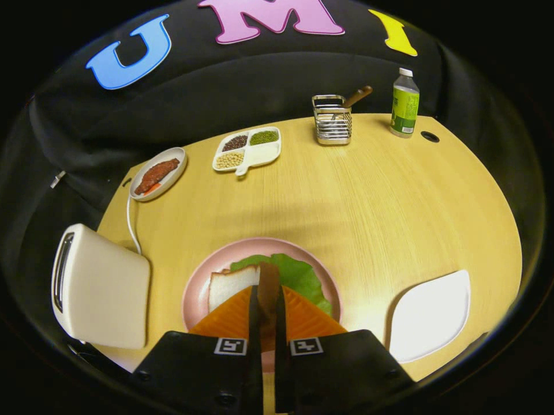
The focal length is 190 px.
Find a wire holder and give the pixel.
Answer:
(332,122)

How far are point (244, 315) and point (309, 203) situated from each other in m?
0.230

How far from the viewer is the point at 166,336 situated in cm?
5.6

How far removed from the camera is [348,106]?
0.290m

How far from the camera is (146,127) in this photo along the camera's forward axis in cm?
48.2

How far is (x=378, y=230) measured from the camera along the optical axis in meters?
0.243

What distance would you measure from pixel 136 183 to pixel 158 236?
0.276 meters

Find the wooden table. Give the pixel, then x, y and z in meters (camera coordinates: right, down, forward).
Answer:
(386, 213), at (0.168, 0.009, 0.255)

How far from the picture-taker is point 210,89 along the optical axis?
41.3 cm

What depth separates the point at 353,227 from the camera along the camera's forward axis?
0.838ft

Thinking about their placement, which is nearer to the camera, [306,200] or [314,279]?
[314,279]

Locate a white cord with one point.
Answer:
(128, 222)

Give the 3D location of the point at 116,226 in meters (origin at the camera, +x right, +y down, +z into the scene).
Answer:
(-0.447, 0.056, 0.386)

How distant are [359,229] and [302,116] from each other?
1.503 ft

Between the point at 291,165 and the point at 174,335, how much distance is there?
0.357m

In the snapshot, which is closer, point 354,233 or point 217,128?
point 354,233

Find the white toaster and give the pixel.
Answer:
(98, 288)

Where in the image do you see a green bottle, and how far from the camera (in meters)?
(404, 105), 0.275 meters

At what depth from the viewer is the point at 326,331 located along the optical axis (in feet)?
0.252

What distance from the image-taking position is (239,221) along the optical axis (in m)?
0.307

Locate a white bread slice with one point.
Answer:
(231, 283)

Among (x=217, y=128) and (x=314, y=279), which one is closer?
(x=314, y=279)

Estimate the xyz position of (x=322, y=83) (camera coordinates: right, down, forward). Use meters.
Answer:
(0.133, -0.411, 0.421)
